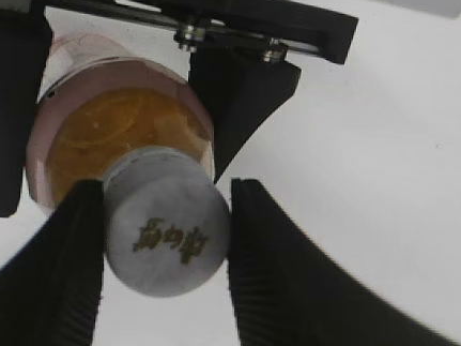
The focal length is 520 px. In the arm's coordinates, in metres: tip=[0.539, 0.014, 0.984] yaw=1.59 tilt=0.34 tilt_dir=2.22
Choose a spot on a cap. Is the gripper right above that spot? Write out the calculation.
Cap: pixel (168, 238)
Spot straight below the gripper: (168, 222)
Offset right in the picture ≈ -0.003 m
Offset up in the picture ≈ 0.000 m
Picture right, in the arm's axes = (cos(yaw), sin(yaw)) = (cos(1.59), sin(1.59)) = (-0.019, 1.000)
Picture up, in the arm's axes = (-sin(yaw), cos(yaw)) = (-1.000, -0.019)
Move = offset right * picture right + offset up * picture up = -0.003 * (-0.019, 1.000) + 0.000 * (-1.000, -0.019) = (0.000, -0.003) m
Target = tip + move = (0.539, 0.014) + (0.000, -0.003) = (0.539, 0.011) m
Distance to move = sqrt(0.000^2 + (-0.003)^2) = 0.003 m
Lined up (within 0.02 m)? 0.003 < 0.02, so yes
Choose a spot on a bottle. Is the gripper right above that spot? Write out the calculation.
Bottle: pixel (109, 131)
Spot straight below the gripper: (168, 222)
Offset right in the picture ≈ -0.008 m
Offset up in the picture ≈ 0.013 m
Picture right, in the arm's axes = (cos(yaw), sin(yaw)) = (cos(1.59), sin(1.59)) = (-0.019, 1.000)
Picture up, in the arm's axes = (-sin(yaw), cos(yaw)) = (-1.000, -0.019)
Move = offset right * picture right + offset up * picture up = -0.008 * (-0.019, 1.000) + 0.013 * (-1.000, -0.019) = (-0.013, -0.008) m
Target = tip + move = (0.539, 0.014) + (-0.013, -0.008) = (0.526, 0.006) m
Distance to move = sqrt((-0.013)^2 + (-0.008)^2) = 0.015 m
Lined up (within 0.02 m)? 0.015 < 0.02, so yes
